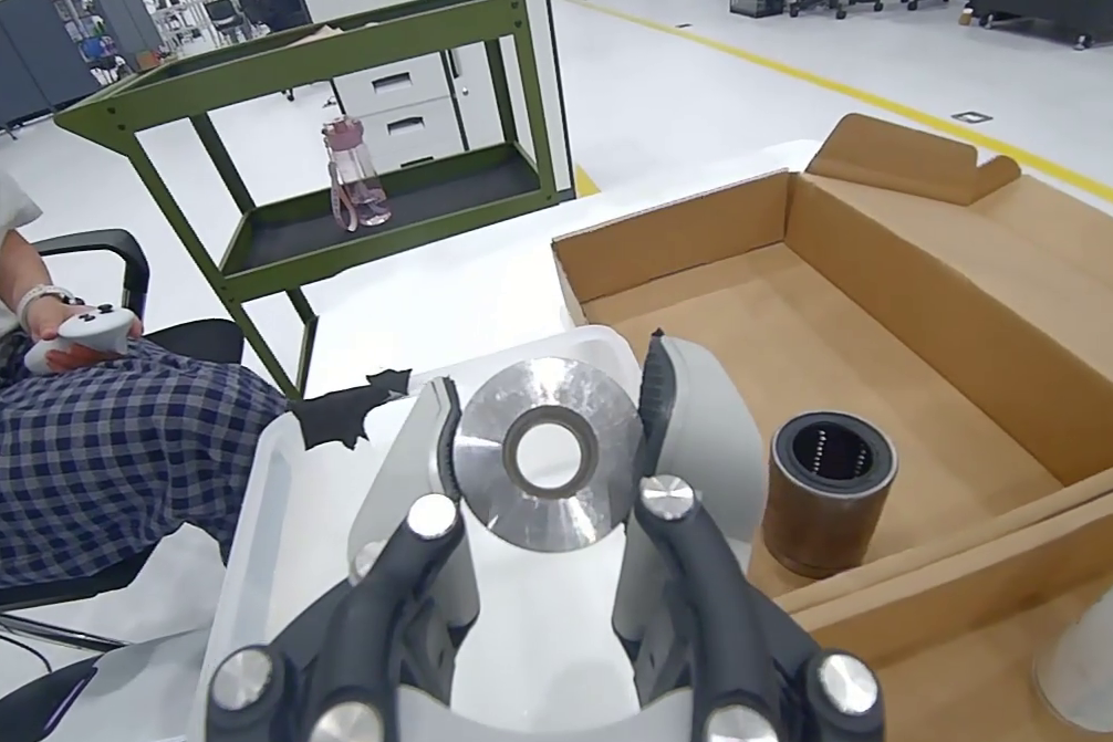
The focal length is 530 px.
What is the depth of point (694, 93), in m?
2.686
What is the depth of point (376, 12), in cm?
95.4
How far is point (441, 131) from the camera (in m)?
2.003
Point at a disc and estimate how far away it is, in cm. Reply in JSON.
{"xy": [498, 421], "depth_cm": 11.4}
